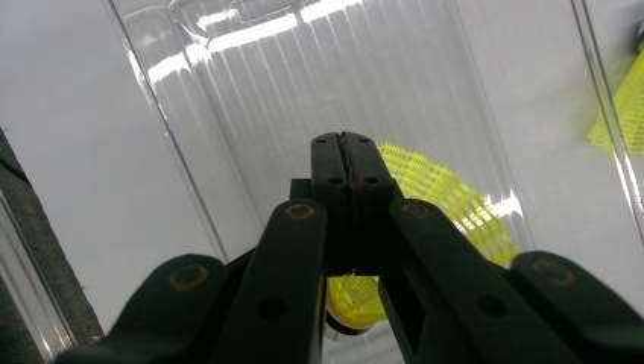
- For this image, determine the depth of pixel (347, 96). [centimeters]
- 19.0 cm.
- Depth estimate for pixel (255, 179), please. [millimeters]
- 191 mm.
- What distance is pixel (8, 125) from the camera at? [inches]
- 7.1 in.
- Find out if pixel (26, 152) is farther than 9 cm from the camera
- Yes.
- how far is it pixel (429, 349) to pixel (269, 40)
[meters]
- 0.173 m.
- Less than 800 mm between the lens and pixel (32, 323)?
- No.
